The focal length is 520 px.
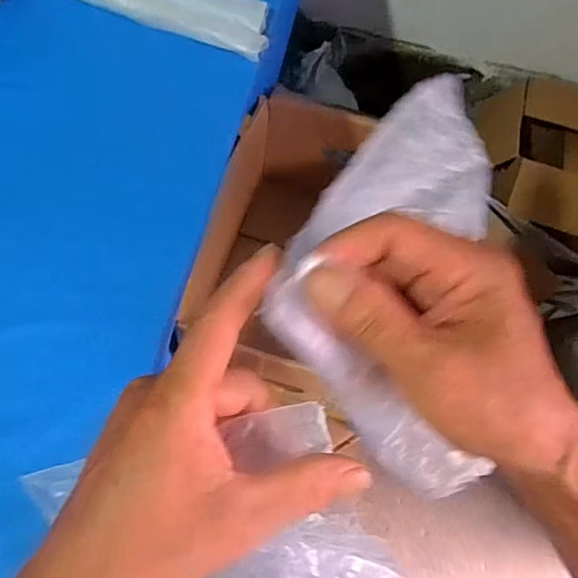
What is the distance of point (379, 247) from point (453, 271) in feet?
0.103

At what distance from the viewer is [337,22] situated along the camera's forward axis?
40.98 inches

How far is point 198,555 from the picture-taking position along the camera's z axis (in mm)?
189

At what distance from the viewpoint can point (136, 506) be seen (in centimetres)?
18.4

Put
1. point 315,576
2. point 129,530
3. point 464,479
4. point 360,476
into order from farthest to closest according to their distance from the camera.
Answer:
point 464,479 > point 315,576 > point 360,476 > point 129,530

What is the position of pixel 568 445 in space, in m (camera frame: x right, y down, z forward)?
(0.113, 0.064, 0.213)

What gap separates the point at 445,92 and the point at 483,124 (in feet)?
2.953

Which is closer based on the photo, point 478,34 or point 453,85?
point 453,85

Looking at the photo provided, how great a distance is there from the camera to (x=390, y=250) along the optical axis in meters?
0.221

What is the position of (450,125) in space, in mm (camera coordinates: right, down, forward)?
(104, -106, 352)

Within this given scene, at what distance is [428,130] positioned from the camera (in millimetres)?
344

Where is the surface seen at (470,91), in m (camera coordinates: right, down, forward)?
(0.381, -0.415, 1.150)

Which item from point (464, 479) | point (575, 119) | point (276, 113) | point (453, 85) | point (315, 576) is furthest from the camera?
point (575, 119)

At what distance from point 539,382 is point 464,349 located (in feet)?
0.120

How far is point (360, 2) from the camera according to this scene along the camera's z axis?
1.026 m

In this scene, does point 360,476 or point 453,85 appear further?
point 453,85

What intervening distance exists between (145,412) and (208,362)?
3.1cm

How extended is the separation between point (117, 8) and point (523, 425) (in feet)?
1.858

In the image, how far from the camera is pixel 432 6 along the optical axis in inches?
41.37

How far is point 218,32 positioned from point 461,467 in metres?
0.475

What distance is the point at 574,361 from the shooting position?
1.125m

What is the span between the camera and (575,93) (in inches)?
42.25

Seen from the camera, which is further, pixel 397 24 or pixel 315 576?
pixel 397 24
